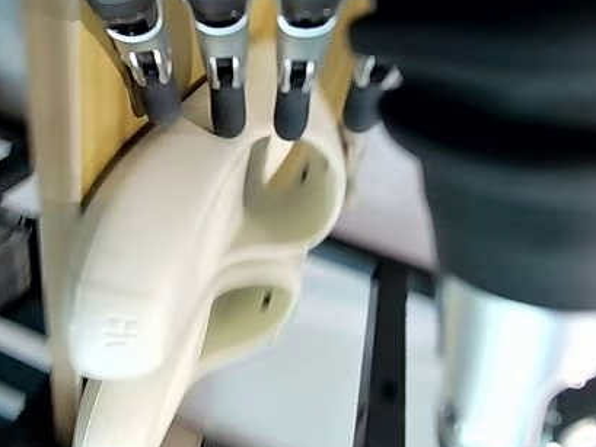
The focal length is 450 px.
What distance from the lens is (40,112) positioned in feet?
0.40

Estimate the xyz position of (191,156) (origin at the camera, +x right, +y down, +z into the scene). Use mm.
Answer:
(-36, -23, 153)

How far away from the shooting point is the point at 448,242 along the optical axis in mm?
74

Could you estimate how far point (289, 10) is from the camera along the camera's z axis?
0.10m

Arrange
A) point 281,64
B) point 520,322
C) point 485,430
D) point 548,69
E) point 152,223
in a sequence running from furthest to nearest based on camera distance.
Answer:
point 152,223, point 281,64, point 485,430, point 520,322, point 548,69

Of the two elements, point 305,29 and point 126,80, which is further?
point 126,80

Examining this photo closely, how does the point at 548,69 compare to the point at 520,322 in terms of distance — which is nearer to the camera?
the point at 548,69

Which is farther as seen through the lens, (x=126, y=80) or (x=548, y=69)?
(x=126, y=80)

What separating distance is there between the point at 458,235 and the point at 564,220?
15 mm

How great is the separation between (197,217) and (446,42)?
11.2 cm

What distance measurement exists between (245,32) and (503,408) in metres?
0.11

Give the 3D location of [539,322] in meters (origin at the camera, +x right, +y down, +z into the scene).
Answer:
(0.036, 0.015, 0.069)

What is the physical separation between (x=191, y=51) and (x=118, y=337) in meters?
0.10

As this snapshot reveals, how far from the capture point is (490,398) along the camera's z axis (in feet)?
0.29

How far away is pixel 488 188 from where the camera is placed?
0.193ft

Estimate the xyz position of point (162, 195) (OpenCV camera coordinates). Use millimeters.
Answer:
(-44, -9, 146)

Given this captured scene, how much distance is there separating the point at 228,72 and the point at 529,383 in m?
0.11

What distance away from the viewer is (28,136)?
50.0cm

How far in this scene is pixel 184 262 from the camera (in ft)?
0.49

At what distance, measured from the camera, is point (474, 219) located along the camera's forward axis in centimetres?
6.5

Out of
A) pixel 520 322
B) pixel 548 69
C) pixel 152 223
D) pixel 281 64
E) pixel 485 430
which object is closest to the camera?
pixel 548 69

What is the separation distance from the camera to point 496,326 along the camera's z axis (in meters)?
0.08
